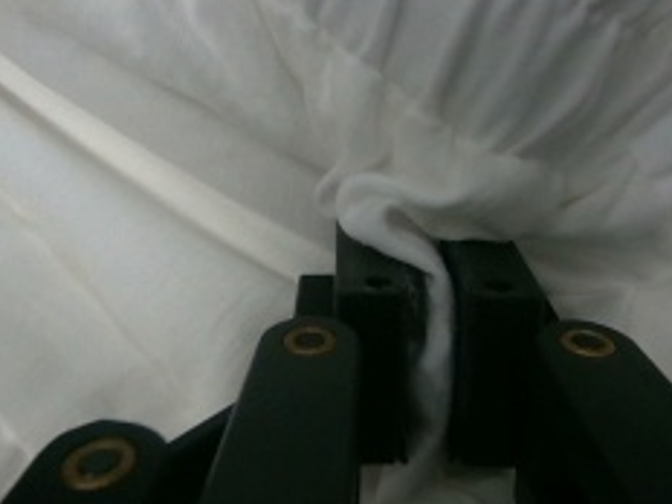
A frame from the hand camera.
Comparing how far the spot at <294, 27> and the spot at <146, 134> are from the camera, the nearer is the spot at <294, 27>.
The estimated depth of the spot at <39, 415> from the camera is 9.9 cm.
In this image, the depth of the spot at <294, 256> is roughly 10.7 cm.
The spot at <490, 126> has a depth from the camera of 9.4 cm.
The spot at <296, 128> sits 10.2 cm from the camera.
